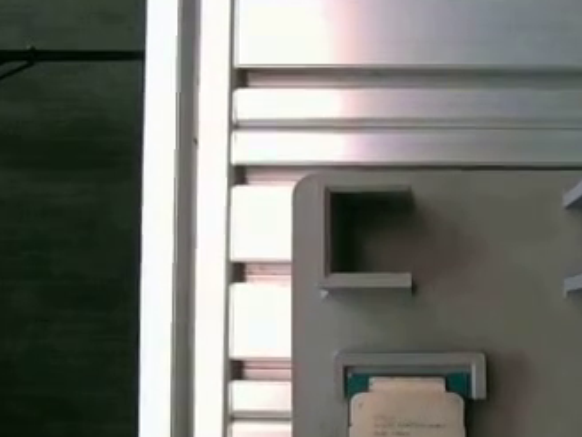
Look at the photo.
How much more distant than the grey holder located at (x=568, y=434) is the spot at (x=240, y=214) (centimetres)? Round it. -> 4
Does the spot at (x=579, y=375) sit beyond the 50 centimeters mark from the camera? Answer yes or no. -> No
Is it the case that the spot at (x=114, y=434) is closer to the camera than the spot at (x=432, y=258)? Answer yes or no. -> No
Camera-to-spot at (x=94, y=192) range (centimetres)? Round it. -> 121
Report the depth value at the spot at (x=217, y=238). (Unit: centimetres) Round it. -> 30
